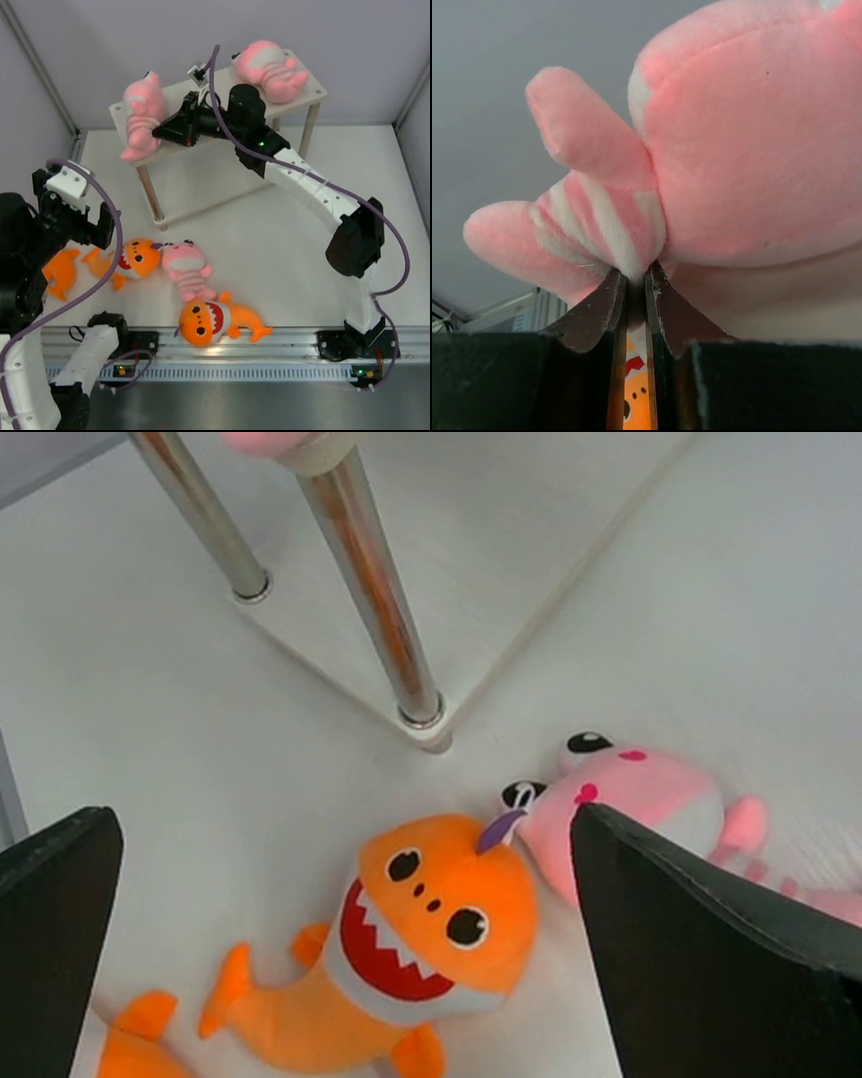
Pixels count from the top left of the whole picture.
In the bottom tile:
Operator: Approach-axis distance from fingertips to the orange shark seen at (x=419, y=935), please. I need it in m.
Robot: 0.110 m.
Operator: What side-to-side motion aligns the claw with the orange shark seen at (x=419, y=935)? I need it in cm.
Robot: Right 4.3 cm.
